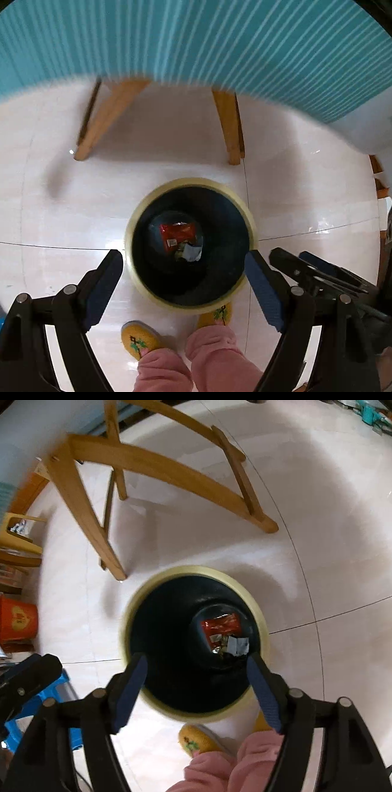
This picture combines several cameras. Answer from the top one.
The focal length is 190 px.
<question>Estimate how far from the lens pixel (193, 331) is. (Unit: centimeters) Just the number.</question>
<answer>49.2</answer>
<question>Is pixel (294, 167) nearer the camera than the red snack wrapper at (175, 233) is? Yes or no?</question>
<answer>No</answer>
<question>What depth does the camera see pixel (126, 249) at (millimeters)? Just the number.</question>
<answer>269</answer>
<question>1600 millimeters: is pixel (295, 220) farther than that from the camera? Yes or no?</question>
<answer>No</answer>
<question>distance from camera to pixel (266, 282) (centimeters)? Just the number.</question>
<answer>8.3</answer>
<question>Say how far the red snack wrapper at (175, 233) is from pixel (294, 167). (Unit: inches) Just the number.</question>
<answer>22.8</answer>
